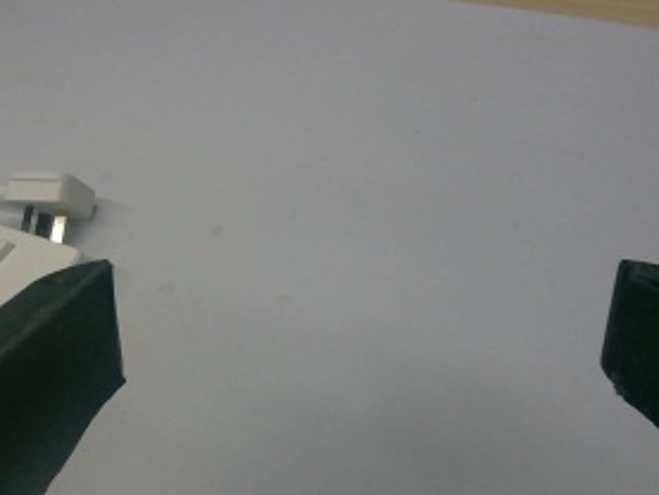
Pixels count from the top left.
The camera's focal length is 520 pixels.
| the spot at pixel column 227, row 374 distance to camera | 9.0 in |
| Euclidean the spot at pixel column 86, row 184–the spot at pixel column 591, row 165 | 11.7 in |
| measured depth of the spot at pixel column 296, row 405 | 8.6 in |
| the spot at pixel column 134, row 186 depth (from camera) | 12.0 in |
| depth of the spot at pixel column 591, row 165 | 12.0 in |
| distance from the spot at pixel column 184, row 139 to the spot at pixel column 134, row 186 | 1.9 in |
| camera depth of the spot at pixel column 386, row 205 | 11.3 in |
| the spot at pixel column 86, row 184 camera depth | 12.0 in |
